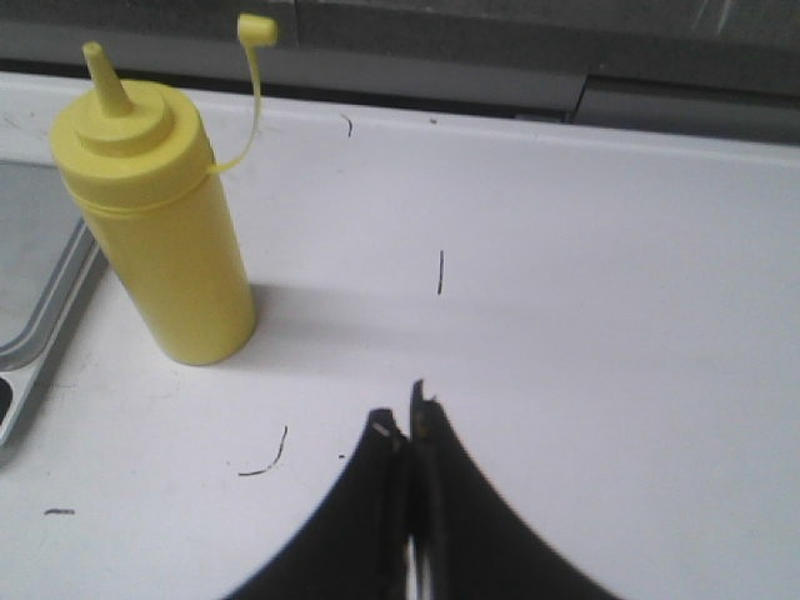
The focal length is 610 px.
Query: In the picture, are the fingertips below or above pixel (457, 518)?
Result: Above.
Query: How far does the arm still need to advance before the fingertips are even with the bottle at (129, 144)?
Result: 14.8 centimeters.
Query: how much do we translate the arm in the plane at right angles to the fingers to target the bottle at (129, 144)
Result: Left 10.9 centimeters; up 3.7 centimeters.
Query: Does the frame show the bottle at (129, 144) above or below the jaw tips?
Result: Above.
